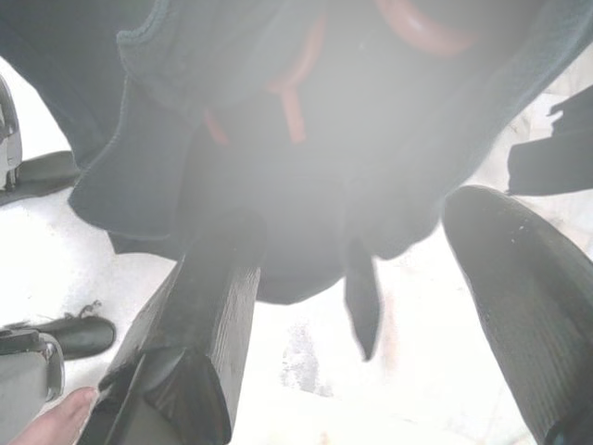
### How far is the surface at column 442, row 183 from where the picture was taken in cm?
8.3cm

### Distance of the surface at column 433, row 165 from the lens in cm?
8.3cm

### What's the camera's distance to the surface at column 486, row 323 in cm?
8.2cm

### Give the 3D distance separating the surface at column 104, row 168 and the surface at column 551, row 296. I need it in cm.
14.4cm

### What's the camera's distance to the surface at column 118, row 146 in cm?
13.5cm

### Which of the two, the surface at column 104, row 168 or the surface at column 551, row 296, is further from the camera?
The surface at column 104, row 168

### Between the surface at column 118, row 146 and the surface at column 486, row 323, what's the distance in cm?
12.9cm

